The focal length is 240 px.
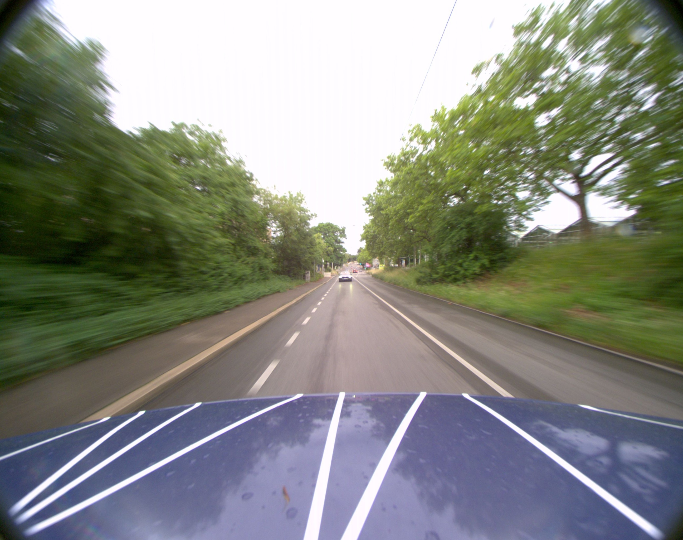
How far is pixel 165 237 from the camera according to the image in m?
6.40

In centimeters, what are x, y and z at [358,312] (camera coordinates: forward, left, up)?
(923, -60, -154)

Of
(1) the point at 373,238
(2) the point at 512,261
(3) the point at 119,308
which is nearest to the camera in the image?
(3) the point at 119,308

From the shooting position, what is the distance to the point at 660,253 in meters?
6.05

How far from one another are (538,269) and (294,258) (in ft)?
65.9

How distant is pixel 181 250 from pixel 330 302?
6882 millimetres

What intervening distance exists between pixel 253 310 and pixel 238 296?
1.21m

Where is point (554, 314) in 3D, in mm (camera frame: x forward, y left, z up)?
(6907, -6101, -1190)

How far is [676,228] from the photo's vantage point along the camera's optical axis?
6392 mm

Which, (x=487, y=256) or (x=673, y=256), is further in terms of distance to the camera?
(x=487, y=256)

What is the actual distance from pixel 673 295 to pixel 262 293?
13.6m

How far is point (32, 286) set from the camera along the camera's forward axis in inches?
158

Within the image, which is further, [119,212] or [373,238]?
[373,238]

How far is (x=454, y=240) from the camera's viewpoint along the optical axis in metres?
13.9

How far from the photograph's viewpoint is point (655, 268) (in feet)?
23.5

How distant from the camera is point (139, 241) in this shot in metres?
5.98

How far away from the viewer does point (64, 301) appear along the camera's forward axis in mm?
4395

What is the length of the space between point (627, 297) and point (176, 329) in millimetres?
11645

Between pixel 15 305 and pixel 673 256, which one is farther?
pixel 673 256

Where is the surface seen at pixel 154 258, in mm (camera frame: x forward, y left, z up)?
(7215, 5672, 432)

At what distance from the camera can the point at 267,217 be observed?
19.8 metres

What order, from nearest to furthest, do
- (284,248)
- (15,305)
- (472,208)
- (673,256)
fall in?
(15,305) → (673,256) → (472,208) → (284,248)

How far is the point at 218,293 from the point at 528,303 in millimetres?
11316
